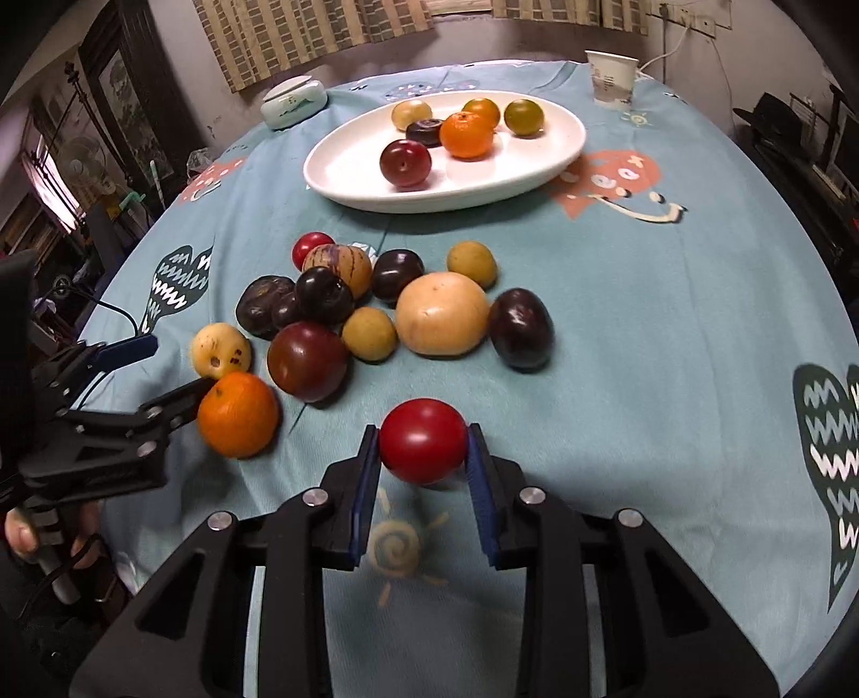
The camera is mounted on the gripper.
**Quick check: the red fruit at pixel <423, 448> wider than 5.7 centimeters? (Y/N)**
N

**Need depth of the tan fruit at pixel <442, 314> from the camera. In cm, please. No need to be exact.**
Around 15 centimeters.

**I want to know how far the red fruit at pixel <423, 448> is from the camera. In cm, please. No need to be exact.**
Maybe 10 centimeters.

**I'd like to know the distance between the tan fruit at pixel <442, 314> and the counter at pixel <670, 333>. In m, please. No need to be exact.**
I get 0.12 meters.

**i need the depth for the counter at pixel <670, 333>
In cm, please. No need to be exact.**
It's roughly 14 centimeters from the lens.

